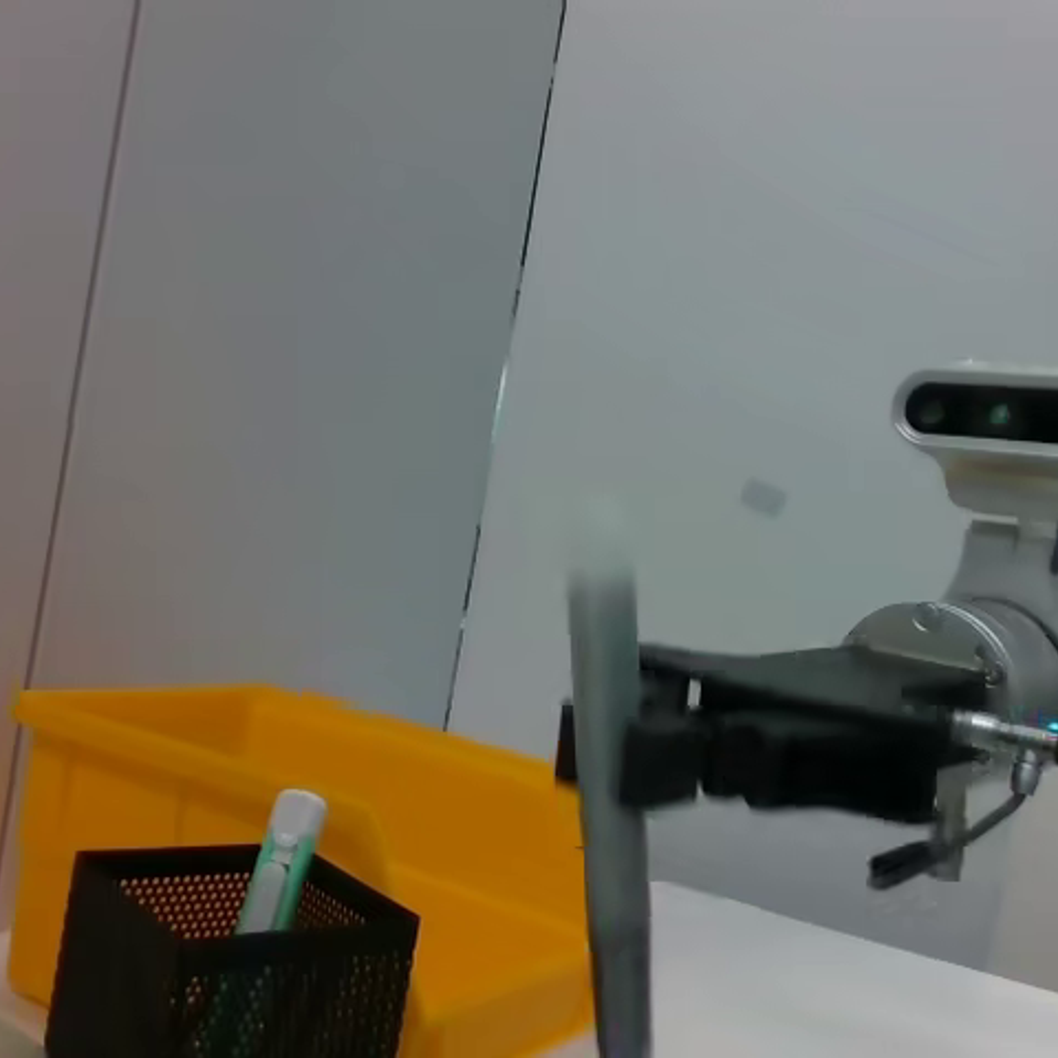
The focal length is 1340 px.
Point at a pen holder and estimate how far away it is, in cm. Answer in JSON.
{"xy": [155, 979], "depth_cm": 32.9}
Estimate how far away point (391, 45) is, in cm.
77.5
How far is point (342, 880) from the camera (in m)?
0.399
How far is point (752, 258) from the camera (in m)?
0.943
